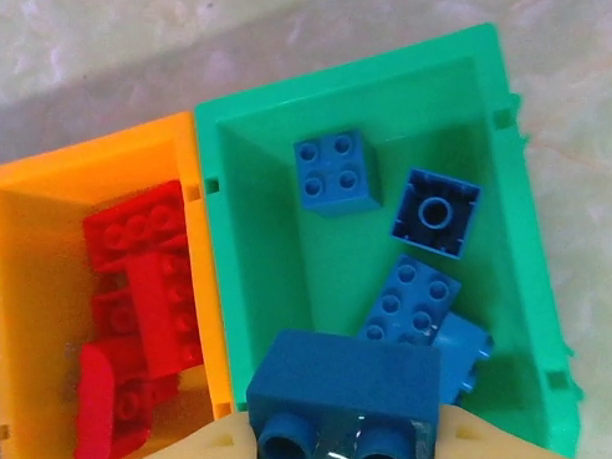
Operator: Which lies at the greater depth: the green bin located at (356, 81) or the orange bin located at (82, 168)?
[A] the green bin [B] the orange bin
Robot: [B] the orange bin
Operator: Estimate the distance that separates the spot at (39, 281) and the green bin located at (356, 81).
[A] 4.9 inches [B] 3.3 inches [C] 7.3 inches
Robot: [C] 7.3 inches
Operator: does the blue brick located at (343, 429) exceed 6 inches in distance from the camera
[A] Yes [B] No
Robot: [B] No
Operator: distance the blue brick located at (343, 429) and the orange bin located at (82, 168)
[A] 3.8 inches [B] 1.9 inches [C] 15.1 inches [D] 7.6 inches
Robot: [D] 7.6 inches
